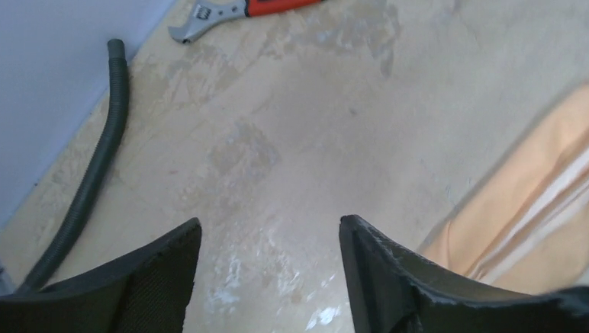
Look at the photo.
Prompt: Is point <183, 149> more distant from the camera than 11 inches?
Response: yep

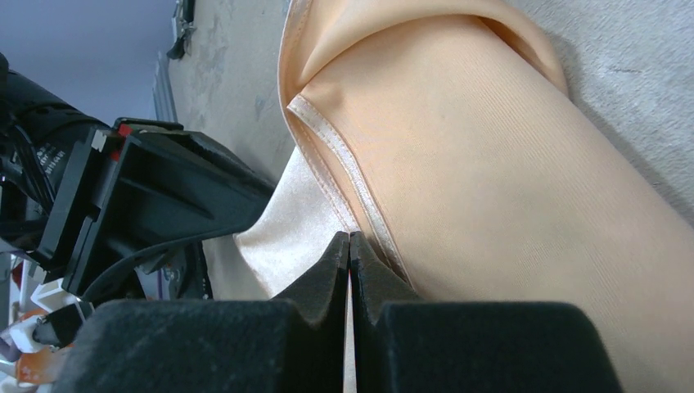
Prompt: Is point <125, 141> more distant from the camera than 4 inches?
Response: yep

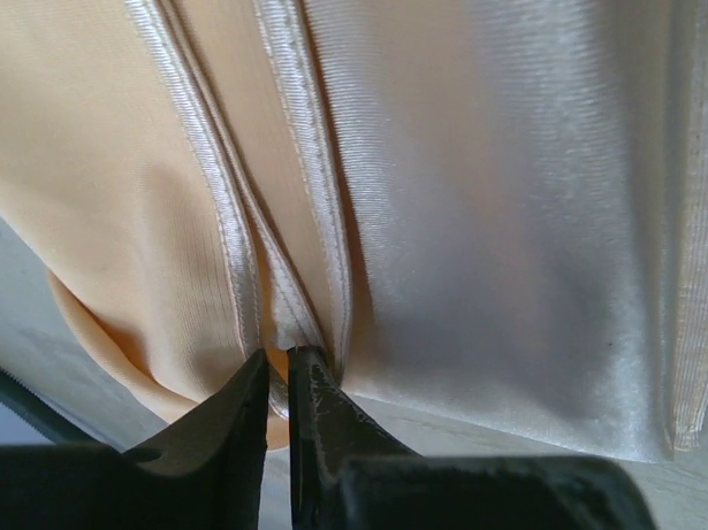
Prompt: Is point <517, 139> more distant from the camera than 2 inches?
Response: yep

